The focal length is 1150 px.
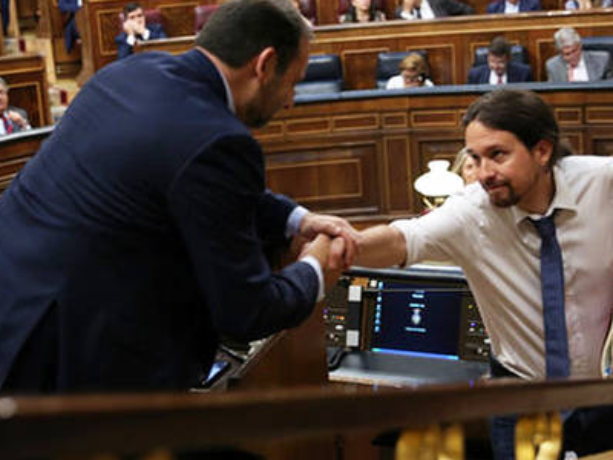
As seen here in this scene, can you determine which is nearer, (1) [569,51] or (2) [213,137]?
(2) [213,137]

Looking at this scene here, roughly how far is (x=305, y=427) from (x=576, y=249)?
1455mm

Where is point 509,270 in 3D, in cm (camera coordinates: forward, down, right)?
(209, 7, 37)

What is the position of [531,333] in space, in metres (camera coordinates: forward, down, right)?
(2.10, 0.19, 0.41)

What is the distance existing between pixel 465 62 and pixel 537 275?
512 cm

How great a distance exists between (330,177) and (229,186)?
196 inches

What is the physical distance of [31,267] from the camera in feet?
4.87

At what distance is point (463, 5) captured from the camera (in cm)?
786

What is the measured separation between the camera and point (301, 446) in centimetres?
220

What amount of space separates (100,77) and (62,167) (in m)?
0.16

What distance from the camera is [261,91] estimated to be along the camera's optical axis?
1628mm

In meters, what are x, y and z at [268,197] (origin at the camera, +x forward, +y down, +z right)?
(1.92, -0.05, -0.06)

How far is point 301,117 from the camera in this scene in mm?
6389

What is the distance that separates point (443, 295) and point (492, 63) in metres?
3.95

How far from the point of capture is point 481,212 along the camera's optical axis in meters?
2.11

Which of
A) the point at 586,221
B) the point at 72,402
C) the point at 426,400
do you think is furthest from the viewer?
the point at 586,221

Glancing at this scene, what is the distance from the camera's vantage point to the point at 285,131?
640 cm

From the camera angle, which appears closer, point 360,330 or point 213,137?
point 213,137

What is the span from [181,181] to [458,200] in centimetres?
82

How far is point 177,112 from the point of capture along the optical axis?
1.50 m

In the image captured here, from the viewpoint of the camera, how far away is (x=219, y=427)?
67cm

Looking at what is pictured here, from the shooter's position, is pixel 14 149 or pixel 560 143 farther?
pixel 14 149

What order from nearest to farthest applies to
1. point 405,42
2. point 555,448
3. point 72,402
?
point 72,402
point 555,448
point 405,42
